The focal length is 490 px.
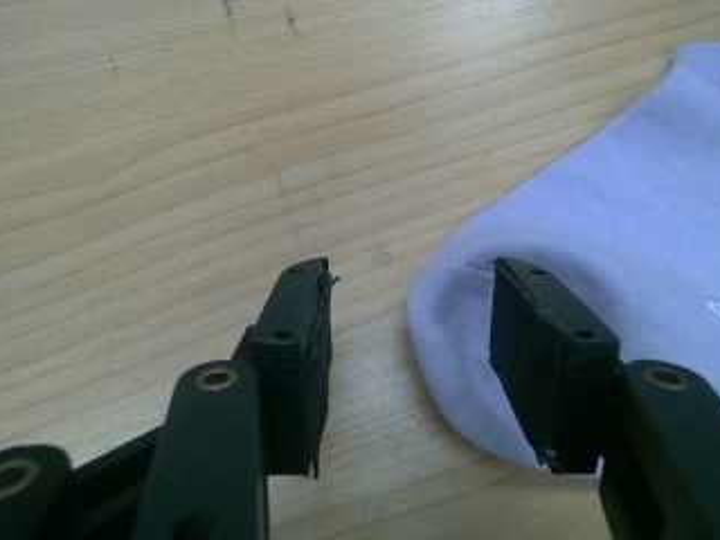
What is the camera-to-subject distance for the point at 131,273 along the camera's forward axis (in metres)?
0.133

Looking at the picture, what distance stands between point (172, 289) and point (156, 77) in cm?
8.0

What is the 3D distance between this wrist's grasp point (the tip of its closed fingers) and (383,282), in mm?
20

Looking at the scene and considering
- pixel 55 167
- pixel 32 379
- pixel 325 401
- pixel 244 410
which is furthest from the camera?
pixel 55 167

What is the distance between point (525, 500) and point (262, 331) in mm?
75

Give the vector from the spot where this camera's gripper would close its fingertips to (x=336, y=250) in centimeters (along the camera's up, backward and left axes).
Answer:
(1.3, -2.3, 1.7)

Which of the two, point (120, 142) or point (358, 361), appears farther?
point (120, 142)

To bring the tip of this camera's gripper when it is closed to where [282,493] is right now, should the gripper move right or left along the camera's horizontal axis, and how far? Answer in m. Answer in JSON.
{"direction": "left", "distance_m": 0.028}

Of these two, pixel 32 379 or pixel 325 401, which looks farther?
pixel 32 379

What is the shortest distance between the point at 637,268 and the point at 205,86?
5.64 inches

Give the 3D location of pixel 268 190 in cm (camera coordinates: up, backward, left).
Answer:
(2.4, -14.5, 2.7)

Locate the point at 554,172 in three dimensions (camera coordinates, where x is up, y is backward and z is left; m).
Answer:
(0.029, -0.146, -0.058)

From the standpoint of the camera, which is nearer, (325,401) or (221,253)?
(325,401)

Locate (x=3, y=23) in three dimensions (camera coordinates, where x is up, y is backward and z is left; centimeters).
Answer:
(8.9, -17.6, 12.9)

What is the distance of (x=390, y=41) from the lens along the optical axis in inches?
6.80

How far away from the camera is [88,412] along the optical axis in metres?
0.117

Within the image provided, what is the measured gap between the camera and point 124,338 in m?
0.125

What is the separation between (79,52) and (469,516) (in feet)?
0.621

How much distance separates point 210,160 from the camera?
0.150 meters

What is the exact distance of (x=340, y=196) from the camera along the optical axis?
14.4 centimetres

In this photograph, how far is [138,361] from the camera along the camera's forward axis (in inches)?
4.84

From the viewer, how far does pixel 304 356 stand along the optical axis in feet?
0.240

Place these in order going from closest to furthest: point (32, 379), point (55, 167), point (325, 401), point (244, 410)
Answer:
1. point (244, 410)
2. point (325, 401)
3. point (32, 379)
4. point (55, 167)

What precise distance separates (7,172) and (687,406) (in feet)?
0.584

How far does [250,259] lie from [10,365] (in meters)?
0.065

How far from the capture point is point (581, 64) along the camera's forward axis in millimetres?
168

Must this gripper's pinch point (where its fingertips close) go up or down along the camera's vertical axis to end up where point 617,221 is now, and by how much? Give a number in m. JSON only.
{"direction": "up", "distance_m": 0.021}
